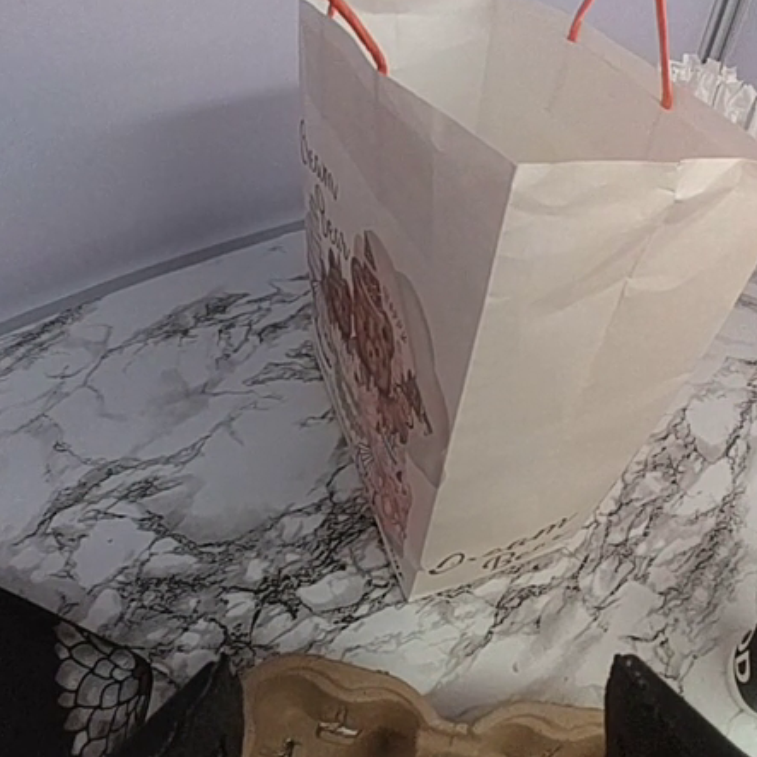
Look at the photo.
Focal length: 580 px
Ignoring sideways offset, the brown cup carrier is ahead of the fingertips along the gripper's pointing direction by 10.6 cm.
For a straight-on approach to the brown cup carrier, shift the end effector 4.1 cm to the left and 18.2 cm down.
